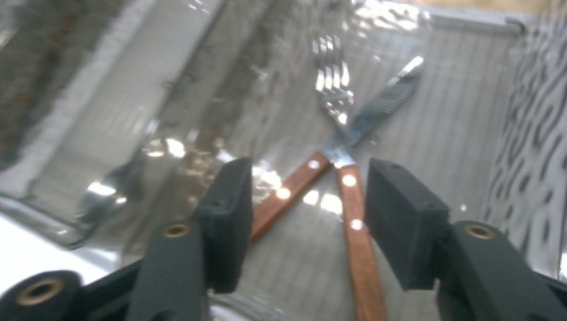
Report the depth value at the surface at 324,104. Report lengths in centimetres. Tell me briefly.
The surface at 324,104 lies at roughly 22.1 centimetres from the camera.
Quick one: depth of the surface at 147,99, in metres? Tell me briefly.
Looking through the camera, the surface at 147,99 is about 0.255 metres away.
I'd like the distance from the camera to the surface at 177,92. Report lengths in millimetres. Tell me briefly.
The z-distance from the camera to the surface at 177,92 is 154 millimetres.
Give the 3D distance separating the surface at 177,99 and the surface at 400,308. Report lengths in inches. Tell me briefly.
The distance separating the surface at 177,99 and the surface at 400,308 is roughly 6.6 inches.
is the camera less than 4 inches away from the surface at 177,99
No
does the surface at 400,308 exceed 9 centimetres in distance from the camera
Yes
